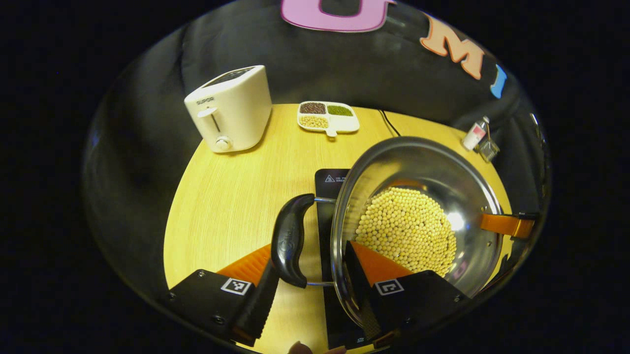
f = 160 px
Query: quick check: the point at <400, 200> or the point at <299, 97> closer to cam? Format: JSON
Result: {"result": "point at <400, 200>"}
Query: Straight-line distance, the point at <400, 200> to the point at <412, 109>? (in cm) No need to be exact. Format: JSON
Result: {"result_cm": 44}
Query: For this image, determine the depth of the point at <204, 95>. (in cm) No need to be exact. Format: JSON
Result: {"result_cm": 15}
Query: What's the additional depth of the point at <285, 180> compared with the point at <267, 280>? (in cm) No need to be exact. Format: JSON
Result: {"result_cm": 16}
